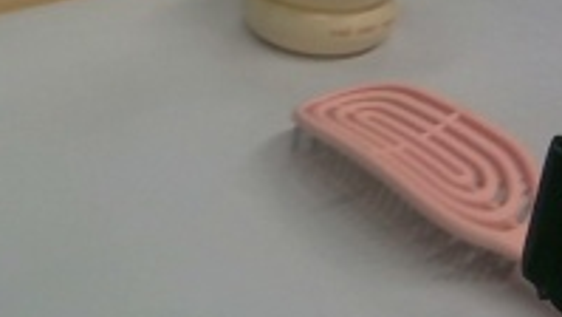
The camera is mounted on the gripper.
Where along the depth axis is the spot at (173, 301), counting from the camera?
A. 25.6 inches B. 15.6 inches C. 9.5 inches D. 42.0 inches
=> C.
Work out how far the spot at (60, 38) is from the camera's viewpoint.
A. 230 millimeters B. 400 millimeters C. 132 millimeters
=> B.
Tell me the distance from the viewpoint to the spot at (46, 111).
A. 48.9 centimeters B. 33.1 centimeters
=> B.
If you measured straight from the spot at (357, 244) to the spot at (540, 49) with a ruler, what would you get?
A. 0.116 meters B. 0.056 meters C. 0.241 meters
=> C.
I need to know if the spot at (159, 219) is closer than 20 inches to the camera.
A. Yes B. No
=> A.
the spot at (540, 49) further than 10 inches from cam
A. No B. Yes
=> B.
